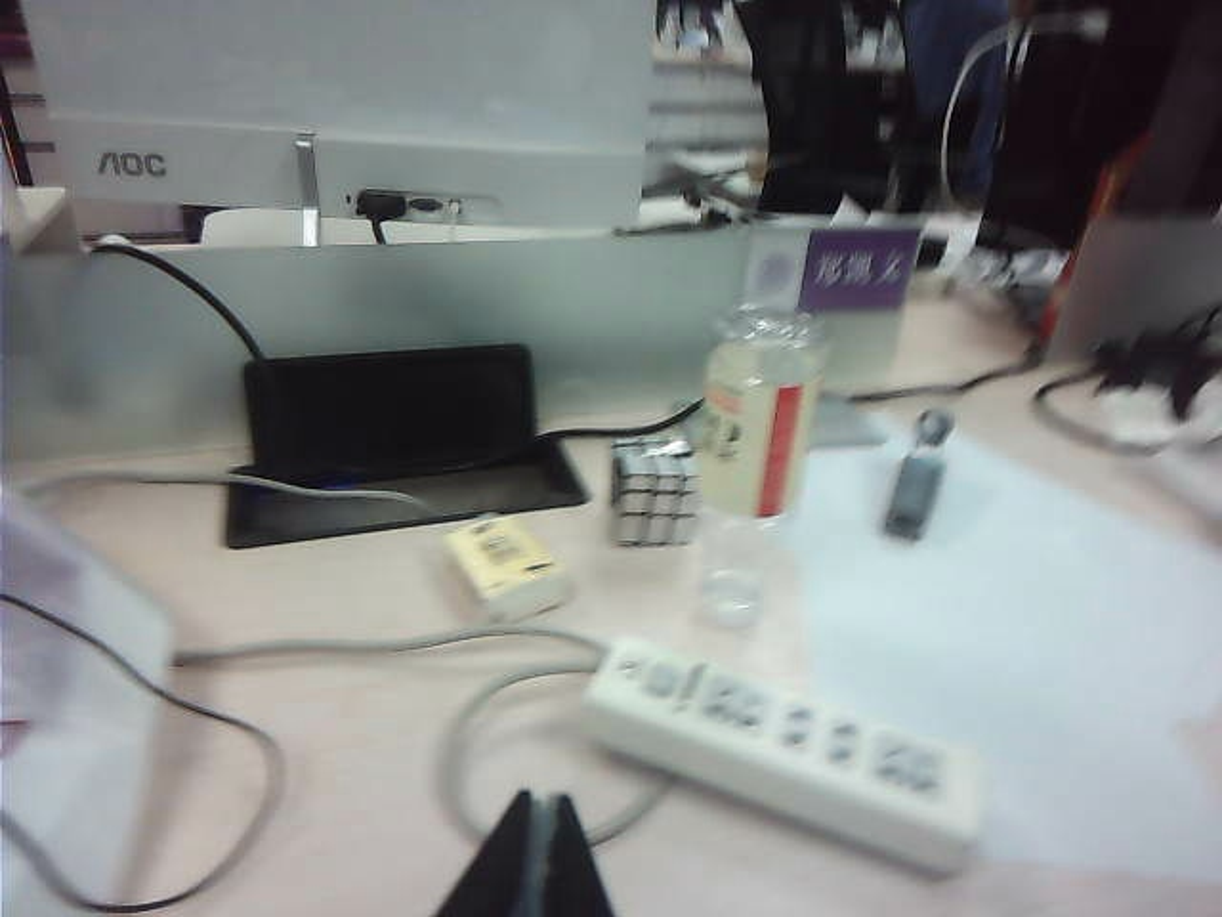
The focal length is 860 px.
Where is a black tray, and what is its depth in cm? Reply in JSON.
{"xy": [392, 449], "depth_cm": 70.1}
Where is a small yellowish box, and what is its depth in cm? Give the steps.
Location: (501, 566)
Edge pixels: (467, 587), (545, 548)
Apparent size = sqrt((545 - 467)^2 + (587 - 548)^2) = 87 px
Actual size ≈ 5.7 cm
Distance = focal length * actual size / apparent size = 860 * 5.7 / 87 = 56.3 cm
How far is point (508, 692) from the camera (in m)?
0.496
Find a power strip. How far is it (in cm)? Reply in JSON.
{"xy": [783, 738], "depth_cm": 42.8}
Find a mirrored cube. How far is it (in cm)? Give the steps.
Location: (653, 490)
Edge pixels: (654, 436), (654, 545)
Apparent size = 545 - 436 = 109 px
Actual size ≈ 8.1 cm
Distance = focal length * actual size / apparent size = 860 * 8.1 / 109 = 63.9 cm
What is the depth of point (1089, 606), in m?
0.603
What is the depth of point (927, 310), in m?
1.128
